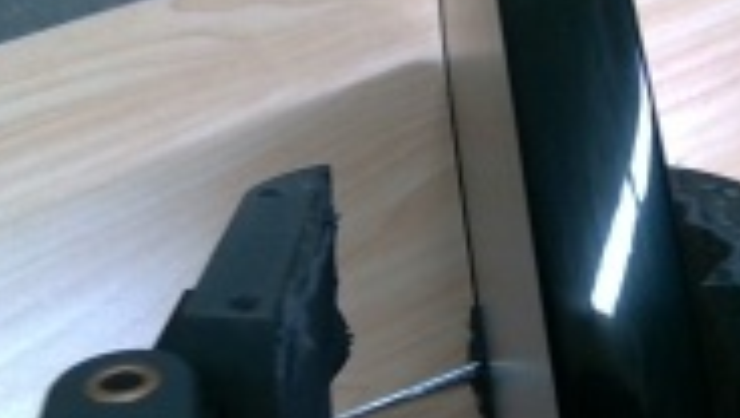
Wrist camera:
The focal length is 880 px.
**Along the viewing direction, how far away is pixel 363,399? In metres, please. A rough figure will do.**
0.35 m

**What's the depth of pixel 18,227 in this frame? In metres, please. A rough figure will do.**
0.35 m

**Please tell me whether pixel 384,58 or pixel 597,70 is farther from the camera.**
pixel 384,58

**Along the viewing direction, how far away is pixel 557,319? In metres, please. A rough figure will do.**
0.07 m

**Looking at this photo, what's the depth of pixel 376,78? In metres, please. A rough figure will do.**
0.40 m

**From pixel 597,70, how far is pixel 557,319? In metres, please. A rough figure will do.**
0.02 m

**Let me know the depth of pixel 432,403. In metres, please. A rough figure will do.**
0.36 m

